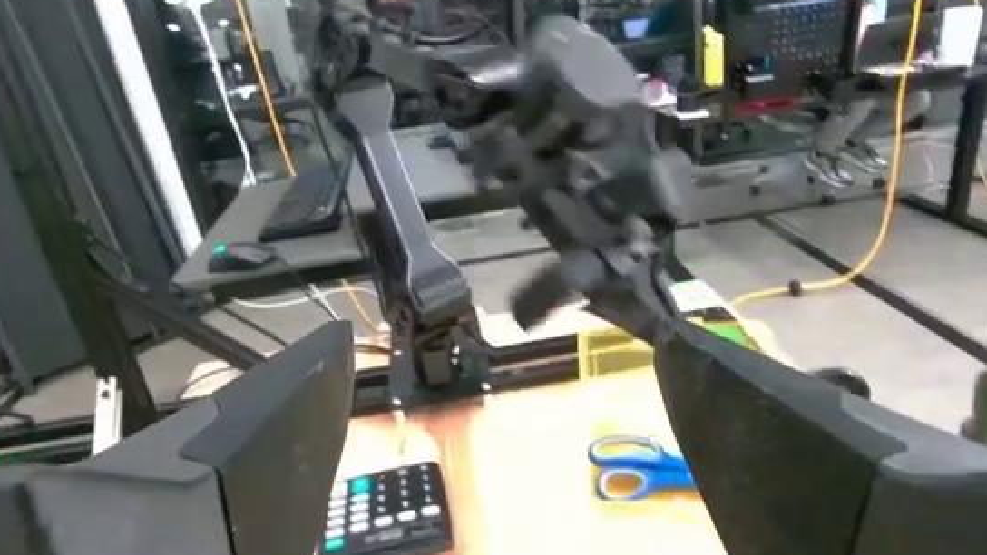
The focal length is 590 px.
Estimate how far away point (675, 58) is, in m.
2.75
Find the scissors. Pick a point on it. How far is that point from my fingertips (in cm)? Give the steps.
Where the fingertips would meet: pixel (513, 341), depth ≈ 10.9 cm
Scissors: pixel (644, 470), depth ≈ 54.4 cm
Ahead = object depth - fingertip depth = 54.4 - 10.9 = 43.5 cm
Right of the fingertips ≈ 16.5 cm
Down from the fingertips ≈ 19.5 cm
Total distance = √(ahead² + right² + down²) = √(43.5² + 16.5² + 19.5²) = 50.4 cm
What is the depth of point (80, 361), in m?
2.74
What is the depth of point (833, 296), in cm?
236.1
